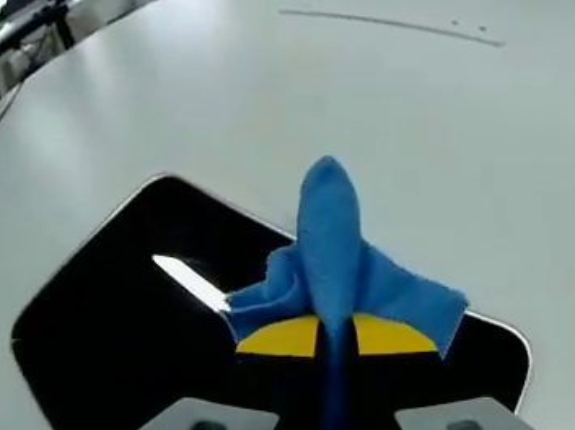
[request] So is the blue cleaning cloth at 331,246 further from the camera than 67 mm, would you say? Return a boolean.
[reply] True
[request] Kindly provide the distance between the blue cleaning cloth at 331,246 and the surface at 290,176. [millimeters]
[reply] Roughly 84 mm.
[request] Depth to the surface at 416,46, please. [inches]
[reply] Approximately 11.3 in.
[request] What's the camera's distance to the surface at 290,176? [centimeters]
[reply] 20.0 cm or so.
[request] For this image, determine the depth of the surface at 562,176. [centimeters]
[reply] The depth is 15.9 cm.
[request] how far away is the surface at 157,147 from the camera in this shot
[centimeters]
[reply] Roughly 24.5 cm from the viewpoint.
